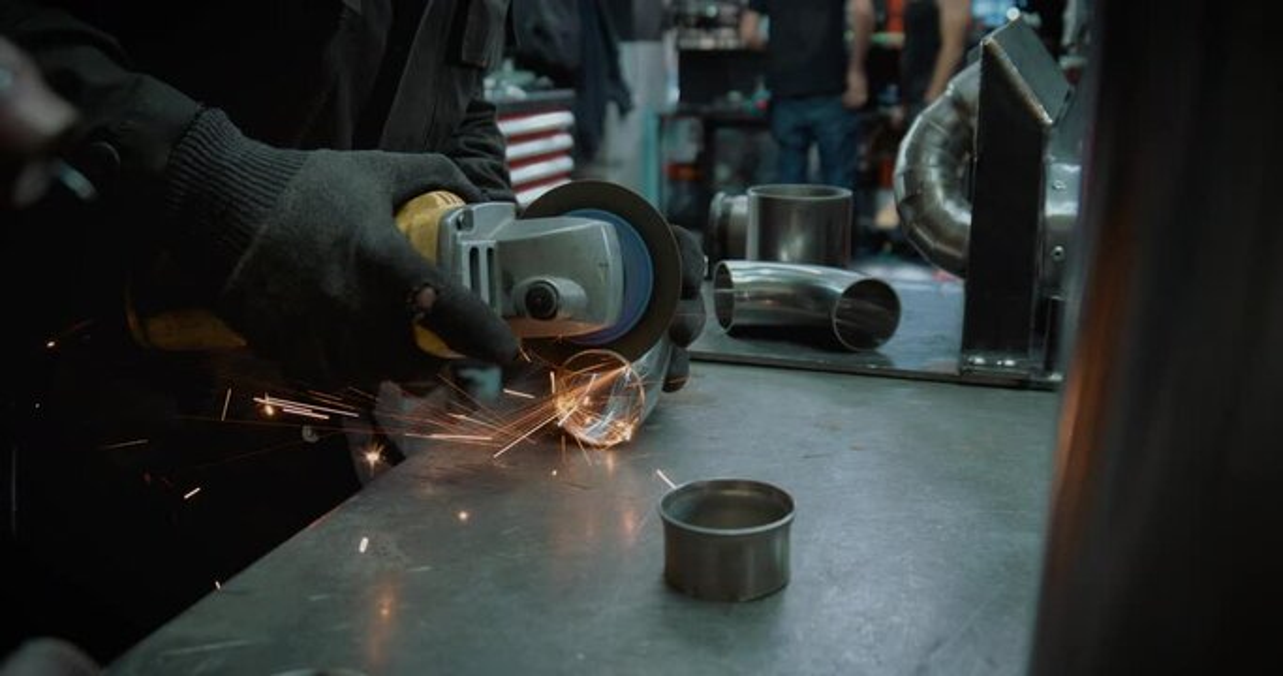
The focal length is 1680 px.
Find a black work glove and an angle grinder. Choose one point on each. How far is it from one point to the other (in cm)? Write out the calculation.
Black work glove: at (324, 256), depth ≈ 89.7 cm
Angle grinder: at (517, 271), depth ≈ 97.6 cm
Gap in the image plane ≈ 9.8 cm
Depth gap = 97.6 - 89.7 = 7.9 cm
Distance = sqrt(gap in the image plane^2 + depth gap^2) = sqrt(9.8^2 + 7.9^2) = 12.6 cm
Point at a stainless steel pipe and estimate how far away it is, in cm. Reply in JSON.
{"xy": [940, 173], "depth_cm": 142.4}
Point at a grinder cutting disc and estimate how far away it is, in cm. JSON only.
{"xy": [637, 267], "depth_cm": 102.2}
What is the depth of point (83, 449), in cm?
107.7
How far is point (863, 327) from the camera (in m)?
1.341
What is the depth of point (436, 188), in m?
0.991
